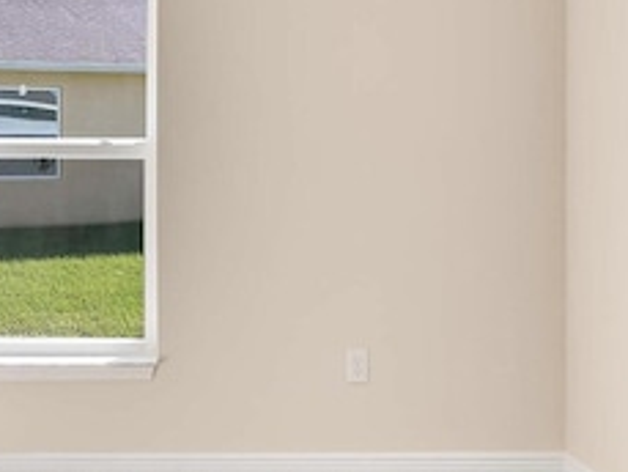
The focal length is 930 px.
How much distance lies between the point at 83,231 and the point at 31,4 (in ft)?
2.92

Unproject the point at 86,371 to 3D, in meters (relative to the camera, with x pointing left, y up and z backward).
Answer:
(0.84, -0.50, -3.41)

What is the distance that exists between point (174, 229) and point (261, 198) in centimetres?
34

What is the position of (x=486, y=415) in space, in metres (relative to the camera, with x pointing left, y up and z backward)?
(-0.61, -0.65, -3.77)

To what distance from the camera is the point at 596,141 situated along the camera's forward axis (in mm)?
3498

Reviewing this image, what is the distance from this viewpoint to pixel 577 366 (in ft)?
12.2

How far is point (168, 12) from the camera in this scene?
11.0 ft

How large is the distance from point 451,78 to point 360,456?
1443 millimetres

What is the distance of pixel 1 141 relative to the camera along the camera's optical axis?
11.0ft

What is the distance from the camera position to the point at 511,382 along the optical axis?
377 centimetres

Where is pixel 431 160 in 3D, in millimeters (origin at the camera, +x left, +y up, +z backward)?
(-420, 288, -3608)

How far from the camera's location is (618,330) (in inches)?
135

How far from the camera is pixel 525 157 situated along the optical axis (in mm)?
3684

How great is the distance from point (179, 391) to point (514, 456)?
4.16 feet

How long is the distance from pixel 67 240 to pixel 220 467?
1.01 meters

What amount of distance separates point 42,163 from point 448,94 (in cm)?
154

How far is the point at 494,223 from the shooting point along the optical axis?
368cm

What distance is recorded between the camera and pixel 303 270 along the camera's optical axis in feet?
11.7
